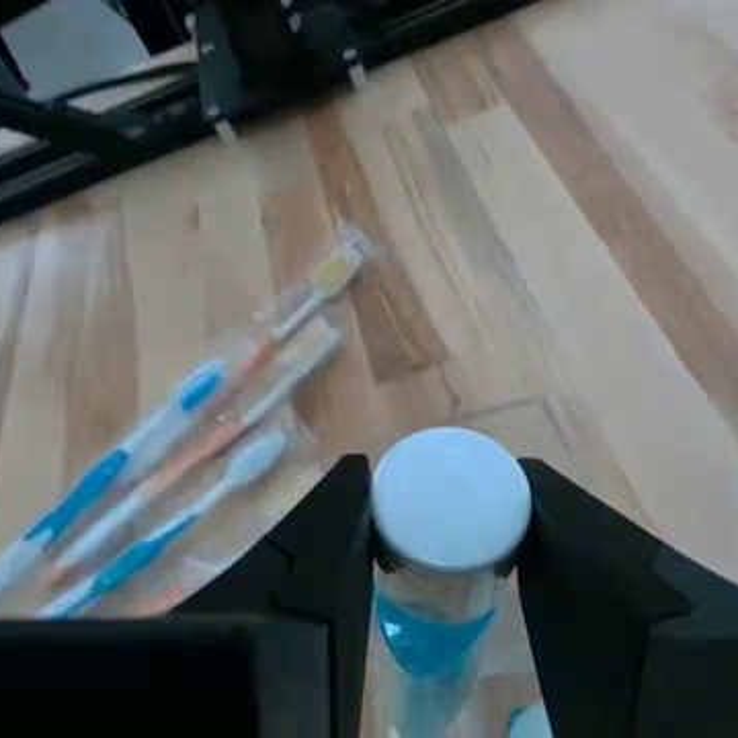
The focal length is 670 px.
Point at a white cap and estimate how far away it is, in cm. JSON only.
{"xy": [449, 493], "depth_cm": 9.1}
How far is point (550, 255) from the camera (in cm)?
34.4
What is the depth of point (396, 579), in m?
0.092
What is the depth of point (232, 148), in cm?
49.9
